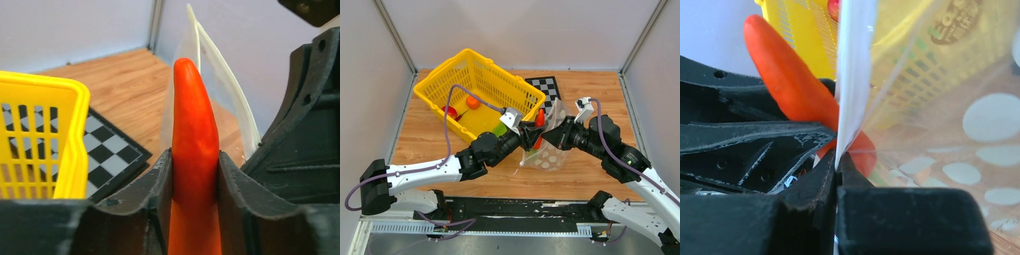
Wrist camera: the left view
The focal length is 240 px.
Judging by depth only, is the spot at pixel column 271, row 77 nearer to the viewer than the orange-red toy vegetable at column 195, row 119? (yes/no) no
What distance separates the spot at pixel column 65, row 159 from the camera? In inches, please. 8.7 inches
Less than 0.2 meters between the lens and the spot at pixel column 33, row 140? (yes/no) no
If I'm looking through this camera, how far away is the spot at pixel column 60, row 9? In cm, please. 62.1 centimeters
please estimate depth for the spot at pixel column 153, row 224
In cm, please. 8.3 centimeters
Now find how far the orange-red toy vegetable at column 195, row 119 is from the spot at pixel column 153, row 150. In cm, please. 43.9 centimeters
